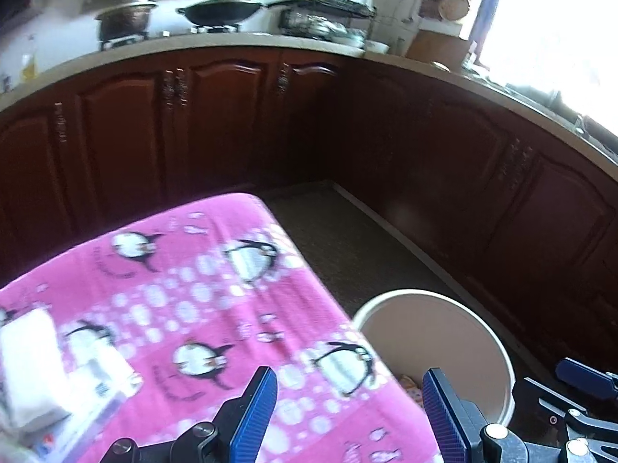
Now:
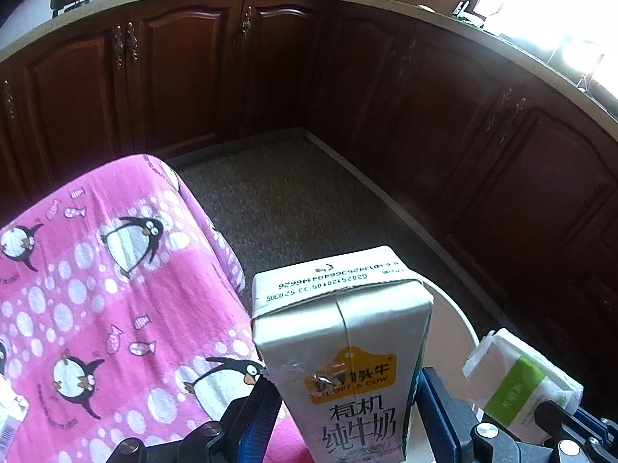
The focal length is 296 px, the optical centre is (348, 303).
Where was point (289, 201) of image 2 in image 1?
[323, 248]
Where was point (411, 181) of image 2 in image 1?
[432, 228]
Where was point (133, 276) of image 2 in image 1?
[256, 285]
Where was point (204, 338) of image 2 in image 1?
[323, 329]
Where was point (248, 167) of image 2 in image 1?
[282, 216]
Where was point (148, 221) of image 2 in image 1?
[264, 245]
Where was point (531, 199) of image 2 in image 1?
[540, 237]
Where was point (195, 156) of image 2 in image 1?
hidden
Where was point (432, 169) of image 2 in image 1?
[451, 216]
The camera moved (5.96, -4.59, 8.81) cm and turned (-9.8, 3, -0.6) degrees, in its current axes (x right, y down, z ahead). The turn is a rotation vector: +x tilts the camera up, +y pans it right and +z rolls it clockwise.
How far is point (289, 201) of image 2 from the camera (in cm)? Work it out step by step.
In image 1: (323, 248)
Lens distortion: too large to triangulate
Depth by eye ≈ 107.3 cm
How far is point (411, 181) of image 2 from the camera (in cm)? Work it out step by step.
In image 1: (432, 228)
Lens distortion: too large to triangulate
Depth by eye ≈ 101.7 cm
